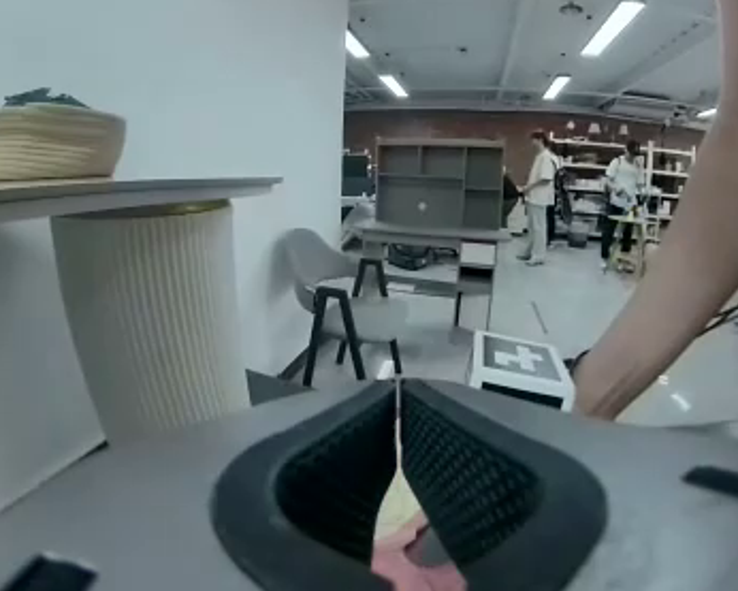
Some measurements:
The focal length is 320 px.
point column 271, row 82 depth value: 110.4 cm
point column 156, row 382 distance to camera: 42.2 cm
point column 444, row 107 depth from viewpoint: 401.4 cm
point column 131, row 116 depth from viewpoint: 63.2 cm
